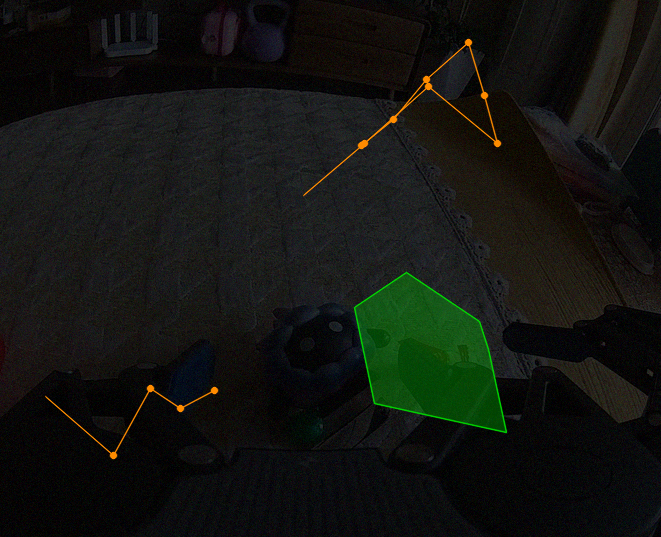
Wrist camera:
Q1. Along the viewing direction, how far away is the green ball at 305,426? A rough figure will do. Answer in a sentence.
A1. That's 16 centimeters.

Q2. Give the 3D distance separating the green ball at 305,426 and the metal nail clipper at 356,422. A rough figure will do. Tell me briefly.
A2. Roughly 3 centimeters.

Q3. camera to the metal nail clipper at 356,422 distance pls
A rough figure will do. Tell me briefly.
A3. About 17 centimeters.

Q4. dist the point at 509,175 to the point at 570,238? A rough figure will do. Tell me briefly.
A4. Roughly 10 centimeters.

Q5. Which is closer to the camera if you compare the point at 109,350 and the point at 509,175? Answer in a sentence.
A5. That would be the point at 109,350.

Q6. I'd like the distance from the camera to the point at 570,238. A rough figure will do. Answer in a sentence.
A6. That's 33 centimeters.

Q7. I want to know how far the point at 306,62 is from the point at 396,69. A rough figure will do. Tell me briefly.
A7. Close to 36 centimeters.

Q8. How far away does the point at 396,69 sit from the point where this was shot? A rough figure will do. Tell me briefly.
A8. Close to 133 centimeters.

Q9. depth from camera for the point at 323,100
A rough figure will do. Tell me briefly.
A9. Approximately 40 centimeters.

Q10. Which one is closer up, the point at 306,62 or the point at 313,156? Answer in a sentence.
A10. The point at 313,156 is closer.

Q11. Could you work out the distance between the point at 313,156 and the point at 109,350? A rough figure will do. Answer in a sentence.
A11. It's about 23 centimeters.

